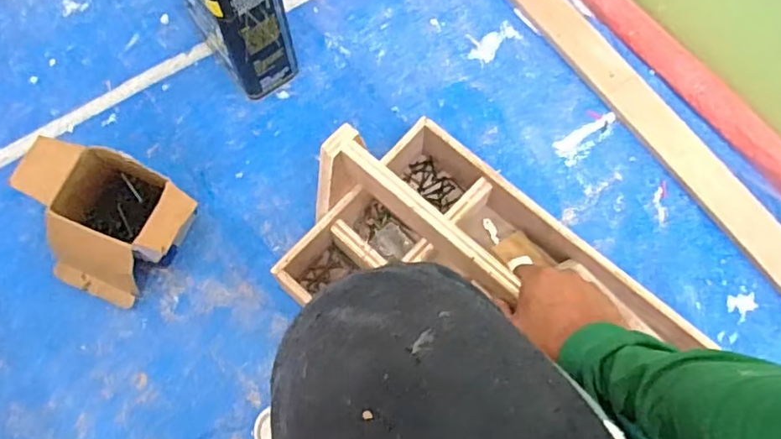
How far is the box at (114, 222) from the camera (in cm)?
75.2
